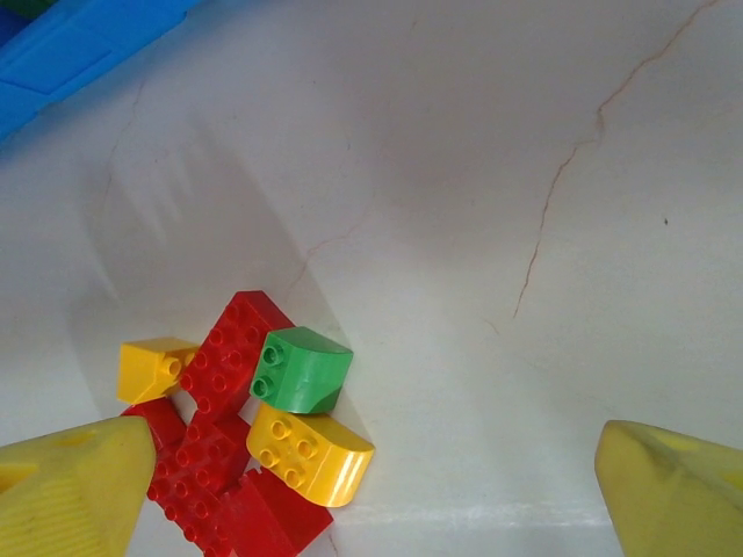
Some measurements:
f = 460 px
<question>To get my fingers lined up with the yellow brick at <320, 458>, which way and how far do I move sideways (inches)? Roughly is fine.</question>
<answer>Around 1 inch left.</answer>
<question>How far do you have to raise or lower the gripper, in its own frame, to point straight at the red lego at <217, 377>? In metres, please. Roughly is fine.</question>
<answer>It's 0.07 metres down in the gripper's frame.</answer>
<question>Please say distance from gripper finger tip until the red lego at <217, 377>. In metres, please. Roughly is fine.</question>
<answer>0.15 metres from the fingertips.</answer>
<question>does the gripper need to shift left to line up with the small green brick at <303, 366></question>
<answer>yep</answer>
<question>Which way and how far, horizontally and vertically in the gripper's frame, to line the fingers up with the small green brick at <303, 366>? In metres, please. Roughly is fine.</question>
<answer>Shift 0.03 metres left and 0.05 metres down.</answer>
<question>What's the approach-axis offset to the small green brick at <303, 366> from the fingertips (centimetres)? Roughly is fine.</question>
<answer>Approx. 10 centimetres.</answer>
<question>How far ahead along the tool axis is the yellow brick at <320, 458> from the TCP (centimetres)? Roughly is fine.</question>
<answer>Looks like 8 centimetres.</answer>
